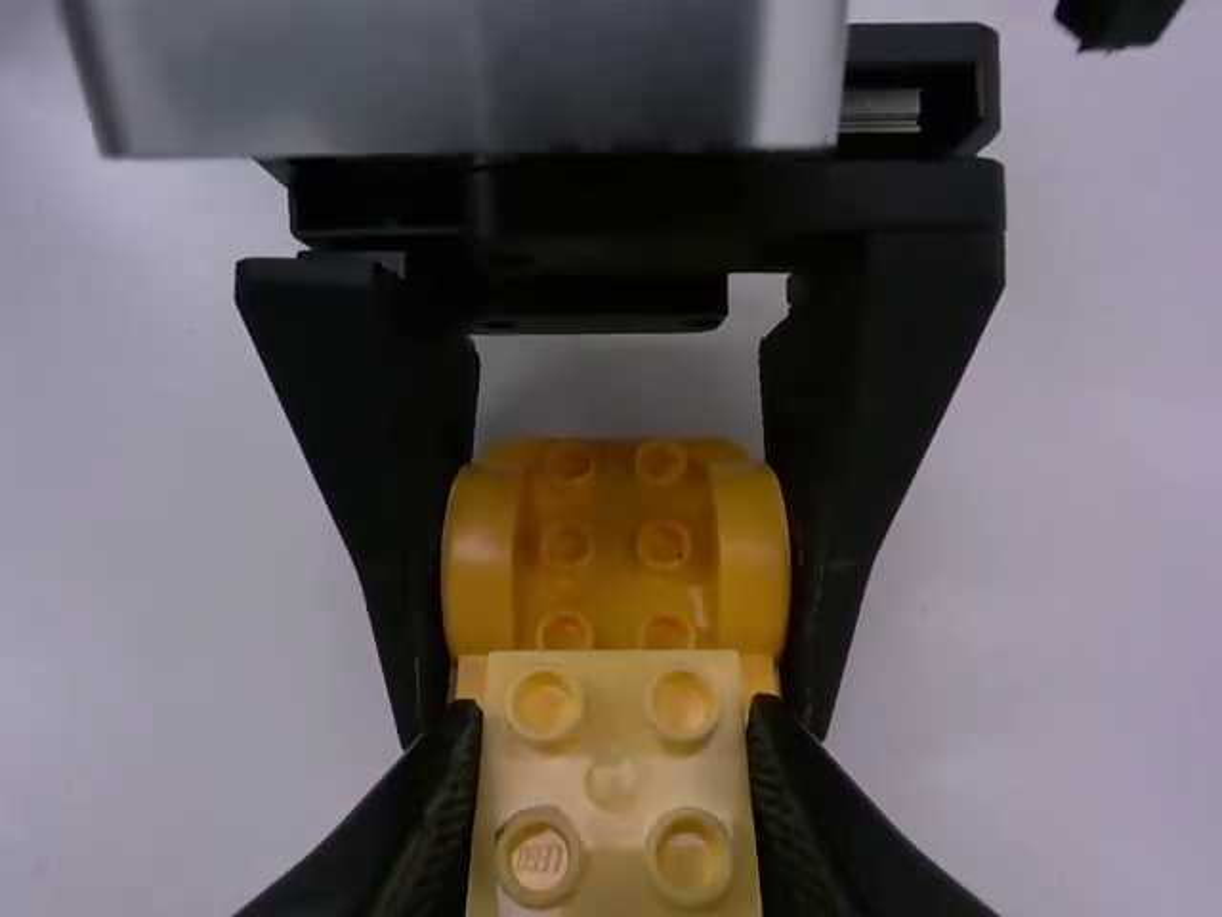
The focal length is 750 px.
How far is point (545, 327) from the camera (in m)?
0.143
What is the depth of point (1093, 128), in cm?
24.3
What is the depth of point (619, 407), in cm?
17.8
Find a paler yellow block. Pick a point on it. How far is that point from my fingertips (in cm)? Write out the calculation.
Where the fingertips would meet: at (618, 742), depth ≈ 9.5 cm
Paler yellow block: at (613, 810), depth ≈ 8.4 cm
Ahead = object depth - fingertip depth = 8.4 - 9.5 = -1.1 cm
Right of the fingertips ≈ -0.1 cm
Down from the fingertips ≈ 0.4 cm
Distance = √(ahead² + right² + down²) = √((-1.1)² + (-0.1)² + 0.4²) = 1.2 cm
